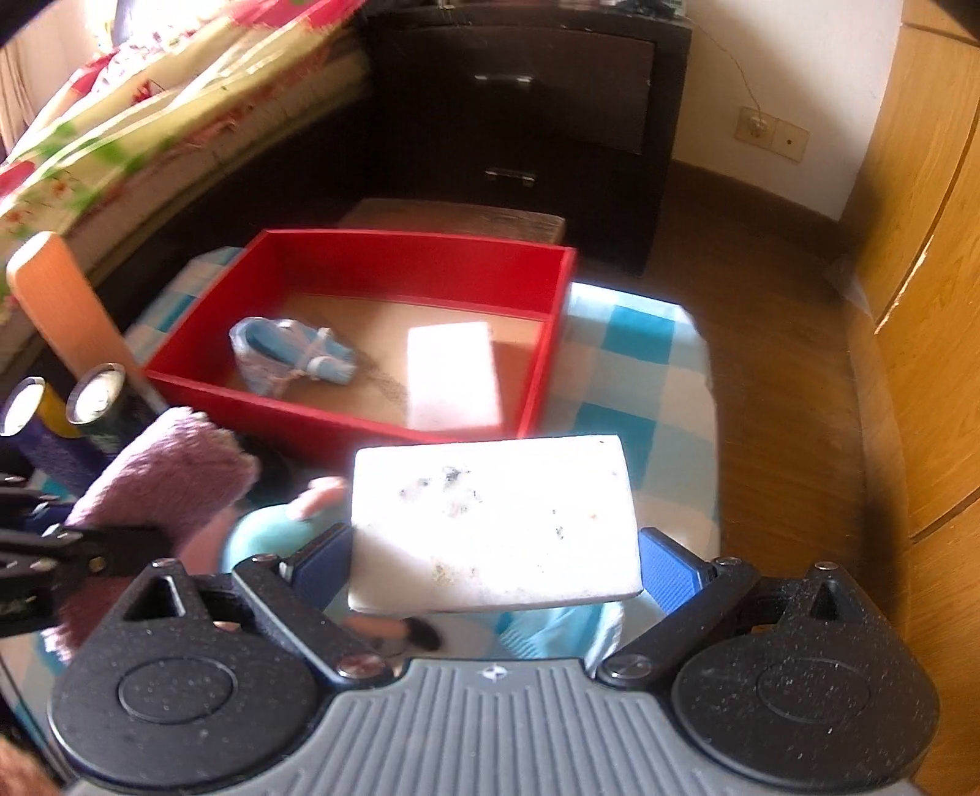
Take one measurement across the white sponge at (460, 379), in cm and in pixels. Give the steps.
Physical size ≈ 6.3 cm
Edges: (407, 379), (497, 379)
Size in the image = 497 - 407 = 90 px
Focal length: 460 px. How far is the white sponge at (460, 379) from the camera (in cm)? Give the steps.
Depth = focal length · physical size / size in the image = 460 · 6.3 / 90 = 32.2 cm
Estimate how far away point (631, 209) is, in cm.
69.2
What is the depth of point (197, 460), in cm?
14.5
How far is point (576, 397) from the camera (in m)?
0.33
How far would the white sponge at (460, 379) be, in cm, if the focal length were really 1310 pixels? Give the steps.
Depth = focal length · physical size / size in the image = 1310 · 6.3 / 90 = 91.7 cm
